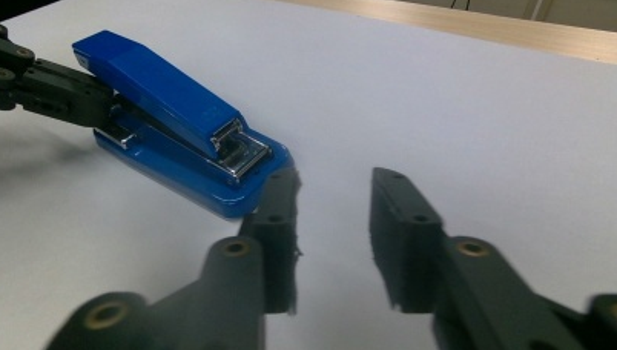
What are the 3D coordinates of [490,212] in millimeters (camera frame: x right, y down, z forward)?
(82, 17, 151)

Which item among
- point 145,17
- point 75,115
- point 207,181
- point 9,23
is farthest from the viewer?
point 9,23

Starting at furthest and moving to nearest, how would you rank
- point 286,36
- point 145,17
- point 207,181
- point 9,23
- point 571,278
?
point 9,23
point 145,17
point 286,36
point 207,181
point 571,278

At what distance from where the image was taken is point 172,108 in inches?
6.23

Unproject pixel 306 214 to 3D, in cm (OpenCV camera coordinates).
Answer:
(-0.1, 1.9, 16.1)

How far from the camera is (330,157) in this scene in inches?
7.30

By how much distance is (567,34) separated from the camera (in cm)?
29.2

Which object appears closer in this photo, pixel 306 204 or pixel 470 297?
pixel 470 297

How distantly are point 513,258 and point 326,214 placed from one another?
8.0 centimetres

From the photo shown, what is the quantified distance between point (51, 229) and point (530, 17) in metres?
1.446

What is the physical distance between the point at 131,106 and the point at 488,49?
0.248 metres

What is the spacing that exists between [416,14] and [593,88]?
19.6 cm

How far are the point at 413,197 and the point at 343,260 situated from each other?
0.072m

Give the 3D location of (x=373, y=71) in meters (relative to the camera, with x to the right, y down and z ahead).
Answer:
(0.047, -0.075, 0.241)

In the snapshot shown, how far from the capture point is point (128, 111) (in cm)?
19.4

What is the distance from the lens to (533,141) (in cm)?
17.7

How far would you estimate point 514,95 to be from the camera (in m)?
0.205

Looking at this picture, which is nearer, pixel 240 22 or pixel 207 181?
pixel 207 181

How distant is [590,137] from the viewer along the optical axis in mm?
175

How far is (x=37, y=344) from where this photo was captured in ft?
0.428

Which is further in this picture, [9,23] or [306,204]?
[9,23]

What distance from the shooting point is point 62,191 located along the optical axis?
0.188 m

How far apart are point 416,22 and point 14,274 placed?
0.369 metres
